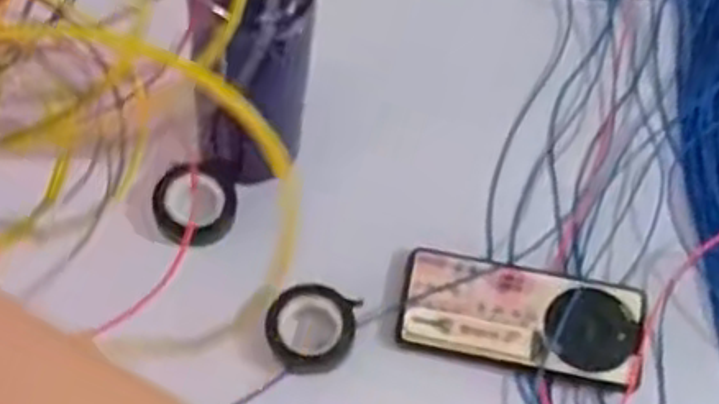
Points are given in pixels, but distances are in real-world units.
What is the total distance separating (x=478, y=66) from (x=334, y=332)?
0.26m

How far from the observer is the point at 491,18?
81.0 cm

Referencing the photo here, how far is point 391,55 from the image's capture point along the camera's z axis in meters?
0.78

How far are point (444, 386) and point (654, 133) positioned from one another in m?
0.26

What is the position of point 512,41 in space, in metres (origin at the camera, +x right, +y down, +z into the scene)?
(0.120, -0.127, 0.804)

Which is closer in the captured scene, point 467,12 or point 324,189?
point 324,189

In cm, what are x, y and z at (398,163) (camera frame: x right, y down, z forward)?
(2.8, -2.9, 74.8)

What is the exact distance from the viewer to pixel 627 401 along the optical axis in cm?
67.8

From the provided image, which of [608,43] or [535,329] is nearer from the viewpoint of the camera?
[535,329]

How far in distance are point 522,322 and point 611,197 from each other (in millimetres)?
128

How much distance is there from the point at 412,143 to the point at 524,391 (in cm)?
20.4

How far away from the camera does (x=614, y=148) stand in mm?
766

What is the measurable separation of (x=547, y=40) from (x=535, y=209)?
0.15 metres

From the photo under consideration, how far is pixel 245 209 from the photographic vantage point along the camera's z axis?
705mm

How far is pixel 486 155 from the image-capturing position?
0.76 metres

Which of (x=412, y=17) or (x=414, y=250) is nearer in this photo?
(x=414, y=250)

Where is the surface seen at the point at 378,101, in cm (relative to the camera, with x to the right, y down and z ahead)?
(1.3, -7.8, 76.7)

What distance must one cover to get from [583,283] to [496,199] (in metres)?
0.09

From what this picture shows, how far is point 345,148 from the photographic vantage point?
2.438ft

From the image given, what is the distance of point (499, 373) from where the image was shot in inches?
26.62

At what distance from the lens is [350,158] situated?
740 millimetres
